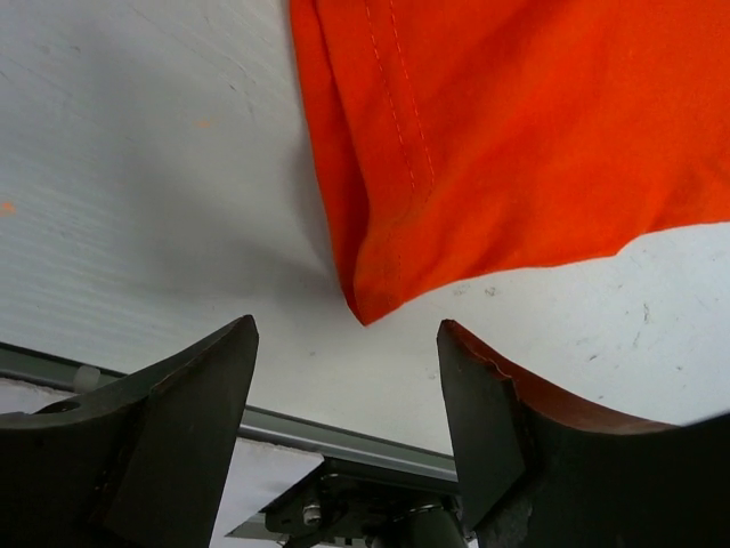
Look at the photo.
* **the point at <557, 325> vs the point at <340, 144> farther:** the point at <557, 325>
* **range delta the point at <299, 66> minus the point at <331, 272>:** -5.0 centimetres
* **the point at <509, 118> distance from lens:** 13.4 centimetres
